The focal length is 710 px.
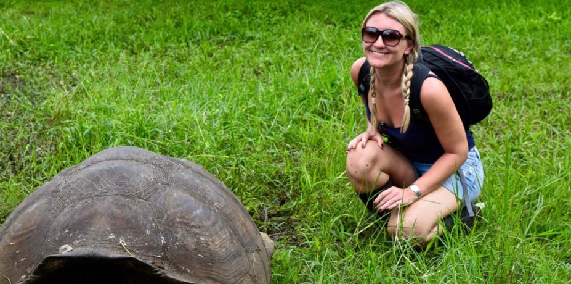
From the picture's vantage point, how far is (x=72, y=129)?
13.4ft

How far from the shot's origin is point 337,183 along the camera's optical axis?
3.72 m

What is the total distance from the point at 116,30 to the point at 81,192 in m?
3.91

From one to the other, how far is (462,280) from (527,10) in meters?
5.20

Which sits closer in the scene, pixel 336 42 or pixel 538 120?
pixel 538 120

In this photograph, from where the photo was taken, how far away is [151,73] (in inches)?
206

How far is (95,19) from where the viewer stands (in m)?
6.47

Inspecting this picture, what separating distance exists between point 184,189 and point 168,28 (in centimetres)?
390

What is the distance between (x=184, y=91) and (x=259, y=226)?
5.42 ft

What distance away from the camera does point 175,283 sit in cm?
231

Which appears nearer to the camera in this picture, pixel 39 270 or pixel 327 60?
pixel 39 270

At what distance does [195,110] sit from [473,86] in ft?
6.06

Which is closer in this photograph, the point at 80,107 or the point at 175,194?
the point at 175,194

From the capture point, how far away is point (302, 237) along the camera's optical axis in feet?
11.2

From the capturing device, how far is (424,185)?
3.10 metres

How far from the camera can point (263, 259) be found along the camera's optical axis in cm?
276

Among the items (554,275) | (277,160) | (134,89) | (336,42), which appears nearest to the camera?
(554,275)

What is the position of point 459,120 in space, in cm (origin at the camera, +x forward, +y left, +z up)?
(297, -72, 9)

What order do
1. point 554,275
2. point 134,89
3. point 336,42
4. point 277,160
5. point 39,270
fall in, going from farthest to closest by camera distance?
point 336,42 → point 134,89 → point 277,160 → point 554,275 → point 39,270

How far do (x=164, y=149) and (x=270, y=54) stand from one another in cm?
199

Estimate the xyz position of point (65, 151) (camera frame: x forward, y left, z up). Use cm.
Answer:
(400, 125, -5)

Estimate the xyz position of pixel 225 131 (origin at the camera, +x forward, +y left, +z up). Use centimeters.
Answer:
(416, 35, 6)

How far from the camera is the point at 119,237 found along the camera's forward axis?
2.31m
